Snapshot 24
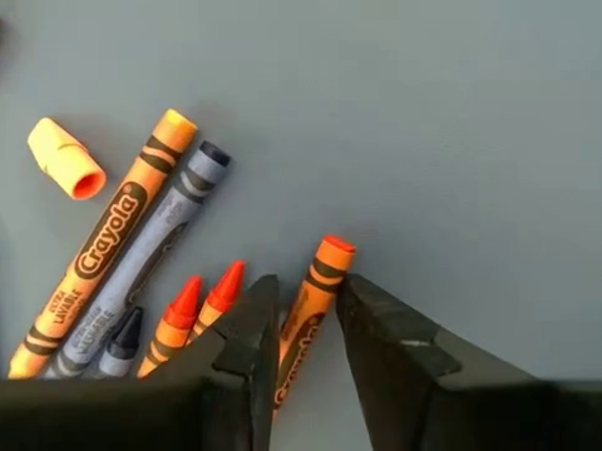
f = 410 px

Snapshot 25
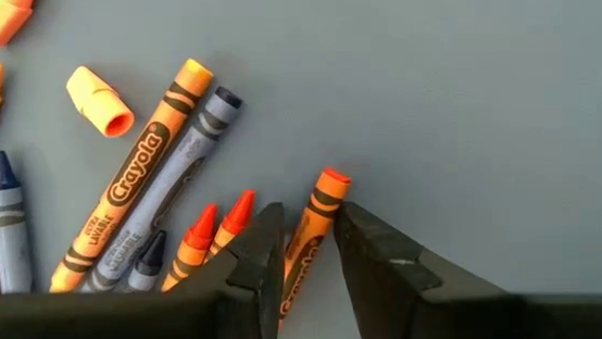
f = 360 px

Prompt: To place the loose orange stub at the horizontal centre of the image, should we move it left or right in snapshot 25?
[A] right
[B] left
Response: A

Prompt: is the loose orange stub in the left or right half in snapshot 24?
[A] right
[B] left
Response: B

